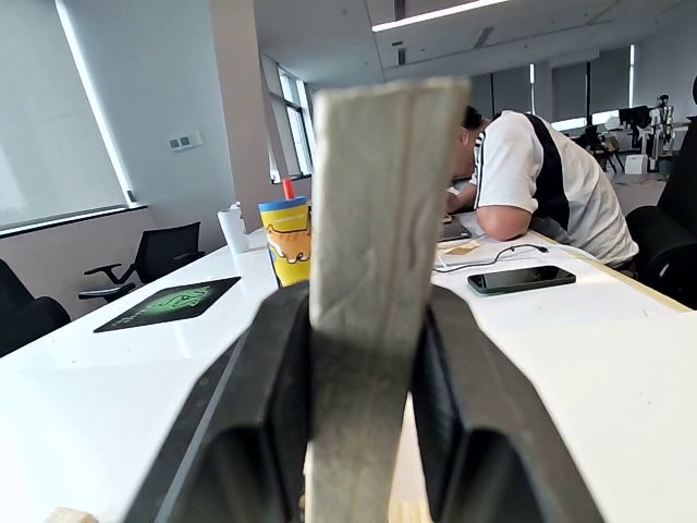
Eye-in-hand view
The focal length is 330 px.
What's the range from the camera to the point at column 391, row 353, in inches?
2.8 inches or so.
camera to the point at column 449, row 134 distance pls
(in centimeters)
It's 5.9 centimeters away.
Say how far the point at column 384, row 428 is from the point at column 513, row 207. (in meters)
Close to 0.854 meters.
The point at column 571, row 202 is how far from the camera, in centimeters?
90.0 centimeters from the camera.
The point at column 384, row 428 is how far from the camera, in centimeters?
About 7.8 centimeters.
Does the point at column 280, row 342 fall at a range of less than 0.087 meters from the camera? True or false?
true
